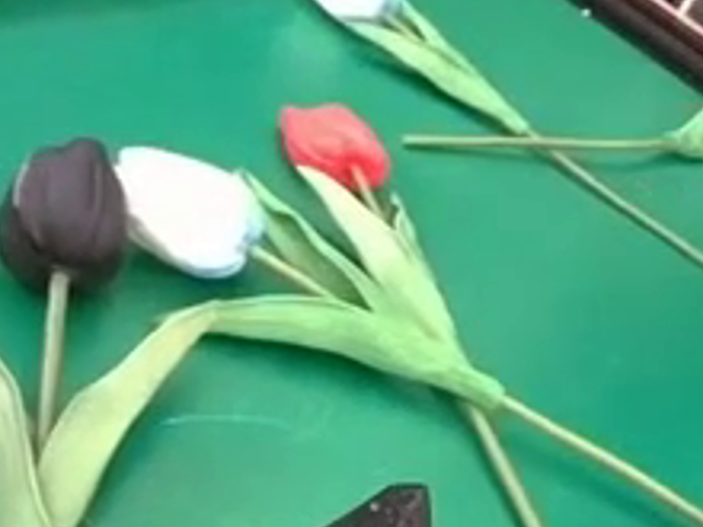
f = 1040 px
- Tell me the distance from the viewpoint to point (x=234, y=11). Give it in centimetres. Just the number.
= 51.6
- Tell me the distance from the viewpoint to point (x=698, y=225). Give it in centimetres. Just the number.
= 53.9
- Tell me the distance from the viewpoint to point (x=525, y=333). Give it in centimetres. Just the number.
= 39.3
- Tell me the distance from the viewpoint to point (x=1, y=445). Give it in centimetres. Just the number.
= 26.0
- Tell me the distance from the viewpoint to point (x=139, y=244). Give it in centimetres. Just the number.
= 33.8
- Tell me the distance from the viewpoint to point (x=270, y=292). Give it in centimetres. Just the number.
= 34.8
